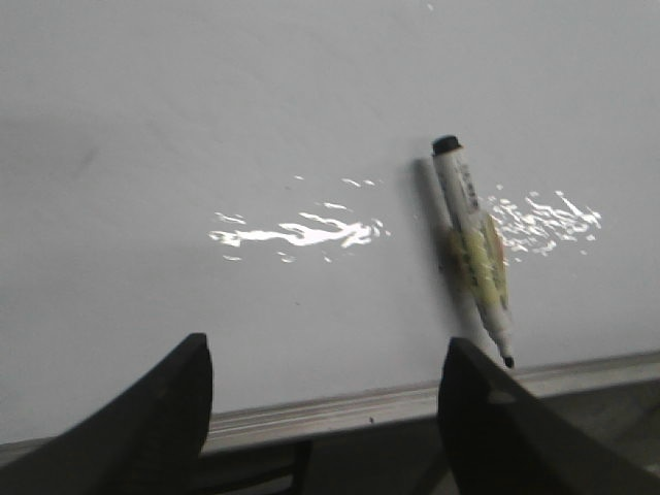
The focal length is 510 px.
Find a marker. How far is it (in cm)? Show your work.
Pixel: (475, 241)
Endpoints: (436, 142), (511, 330)
Apparent span = sqrt((511 - 436)^2 + (330 - 142)^2) = 202 px
Real span: about 10.6 cm
Distance = focal length * real span / apparent span = 510 * 10.6 / 202 = 26.8 cm
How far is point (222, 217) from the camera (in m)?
0.246
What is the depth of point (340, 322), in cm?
26.6
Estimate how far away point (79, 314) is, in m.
0.230
